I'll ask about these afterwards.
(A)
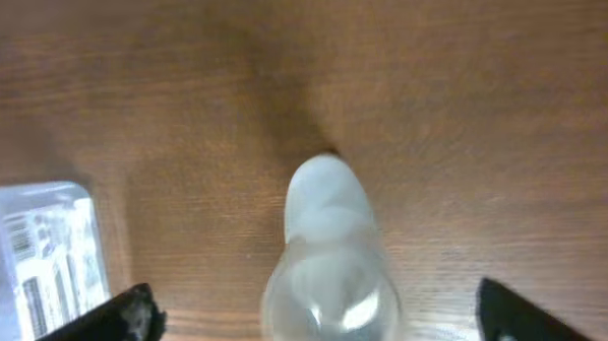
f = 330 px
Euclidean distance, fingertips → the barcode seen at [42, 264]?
14.9 centimetres
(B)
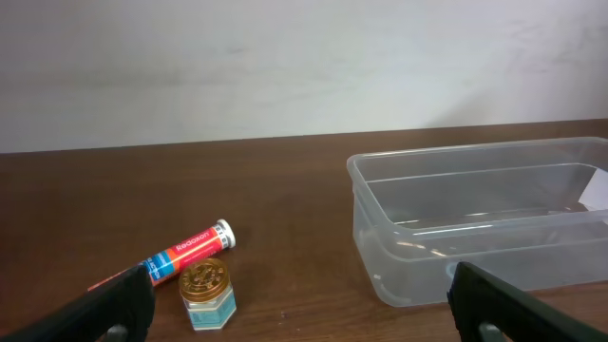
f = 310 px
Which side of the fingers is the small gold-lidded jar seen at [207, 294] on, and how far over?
left 7.6 centimetres
